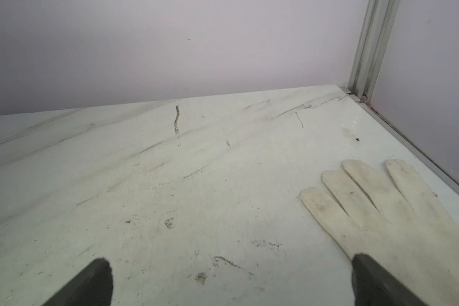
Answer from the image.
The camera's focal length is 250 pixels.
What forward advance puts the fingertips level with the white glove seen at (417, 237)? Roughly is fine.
About 8cm.
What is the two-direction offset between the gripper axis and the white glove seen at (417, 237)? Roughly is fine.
16cm right, 8cm down.
